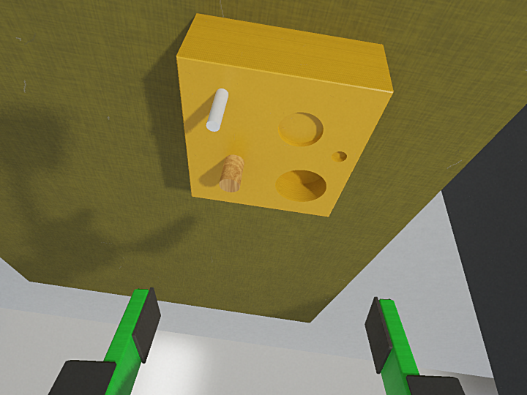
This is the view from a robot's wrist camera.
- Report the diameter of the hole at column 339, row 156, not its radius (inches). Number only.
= 0.4
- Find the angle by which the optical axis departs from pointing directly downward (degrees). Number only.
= 54
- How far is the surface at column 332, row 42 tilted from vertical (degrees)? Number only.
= 0
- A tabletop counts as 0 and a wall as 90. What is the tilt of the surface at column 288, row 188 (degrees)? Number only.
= 90
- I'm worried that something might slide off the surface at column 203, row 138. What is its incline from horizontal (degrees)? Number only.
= 0
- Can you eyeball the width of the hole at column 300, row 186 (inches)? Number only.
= 1.3
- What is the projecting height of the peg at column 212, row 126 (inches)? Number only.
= 1.0
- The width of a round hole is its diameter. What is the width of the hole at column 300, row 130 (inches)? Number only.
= 1.0
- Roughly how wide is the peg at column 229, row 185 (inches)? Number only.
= 0.5
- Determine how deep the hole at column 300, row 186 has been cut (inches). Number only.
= 0.7
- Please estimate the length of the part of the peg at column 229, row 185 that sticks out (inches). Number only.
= 0.8
